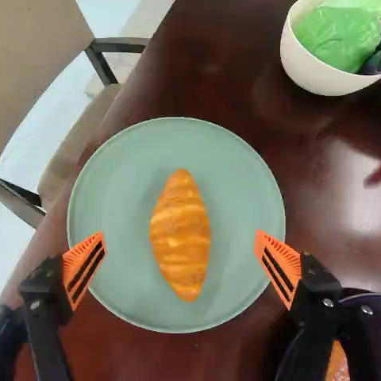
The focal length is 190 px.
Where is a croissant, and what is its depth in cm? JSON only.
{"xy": [180, 234], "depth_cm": 19.1}
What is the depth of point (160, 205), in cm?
21.3
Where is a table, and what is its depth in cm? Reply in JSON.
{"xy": [224, 55], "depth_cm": 32.3}
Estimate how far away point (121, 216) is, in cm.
23.6
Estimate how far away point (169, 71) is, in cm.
30.9
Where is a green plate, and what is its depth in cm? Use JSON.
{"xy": [240, 175], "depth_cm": 25.1}
